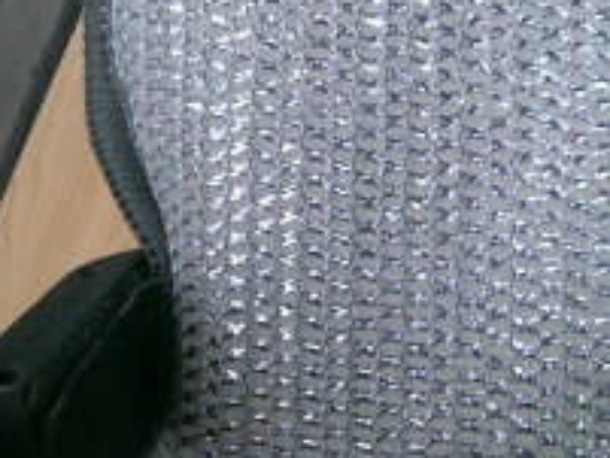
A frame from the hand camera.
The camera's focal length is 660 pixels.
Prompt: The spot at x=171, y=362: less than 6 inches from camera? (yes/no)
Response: yes

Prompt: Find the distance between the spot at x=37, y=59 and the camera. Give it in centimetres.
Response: approximately 134.2 centimetres

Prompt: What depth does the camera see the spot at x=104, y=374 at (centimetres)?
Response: approximately 7.4 centimetres

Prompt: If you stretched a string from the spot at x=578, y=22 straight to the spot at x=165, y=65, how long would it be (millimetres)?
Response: approximately 54 millimetres

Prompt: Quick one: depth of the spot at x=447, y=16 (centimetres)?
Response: approximately 8.5 centimetres

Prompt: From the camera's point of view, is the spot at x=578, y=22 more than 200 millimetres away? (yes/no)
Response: no

